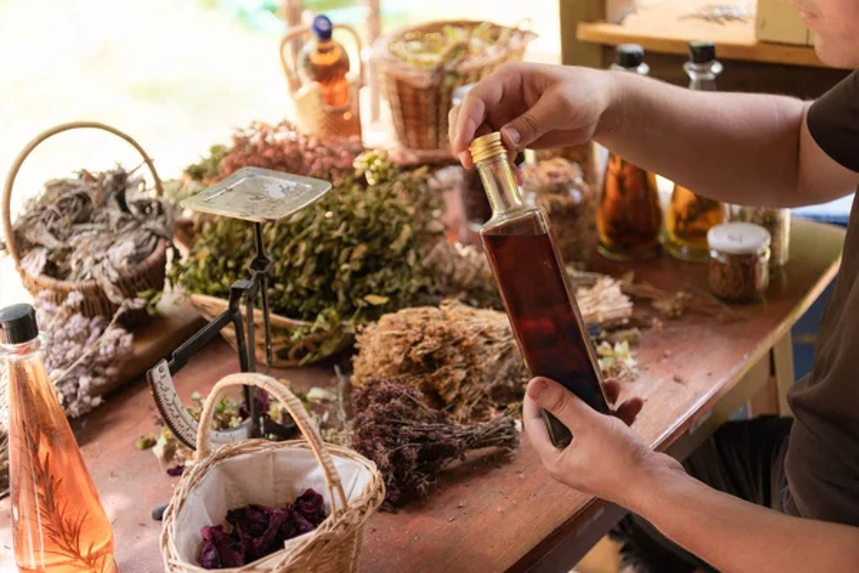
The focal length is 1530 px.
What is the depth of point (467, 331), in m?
1.54
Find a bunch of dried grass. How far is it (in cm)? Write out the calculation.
Position in the image: (445, 357)
Opposite edges: (358, 340), (527, 374)
Size in the image = √((527 - 358)² + (374 - 340)²) = 172 px
Real size ≈ 17.2 cm
Depth = focal length × real size / size in the image = 1530 × 17.2 / 172 = 153.0 cm
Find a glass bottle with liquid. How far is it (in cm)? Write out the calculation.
Position in the image: (534, 287)
Opposite edges: (480, 138), (569, 441)
Size in the image = √((569 - 480)² + (441 - 138)²) = 316 px
Real size ≈ 25.8 cm
Depth = focal length × real size / size in the image = 1530 × 25.8 / 316 = 124.9 cm
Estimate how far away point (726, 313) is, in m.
1.69
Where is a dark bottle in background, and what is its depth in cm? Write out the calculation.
Position in the image: (683, 199)
Opposite edges: (689, 259), (703, 42)
Size in the image = √((703 - 689)² + (259 - 42)²) = 217 px
Real size ≈ 25.8 cm
Depth = focal length × real size / size in the image = 1530 × 25.8 / 217 = 181.9 cm
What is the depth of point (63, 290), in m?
1.62
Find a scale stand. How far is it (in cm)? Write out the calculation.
Position in the image: (252, 208)
Opposite edges: (192, 449), (269, 171)
Size in the image = √((269 - 192)² + (449 - 171)²) = 288 px
Real size ≈ 26.4 cm
Depth = focal length × real size / size in the image = 1530 × 26.4 / 288 = 140.2 cm
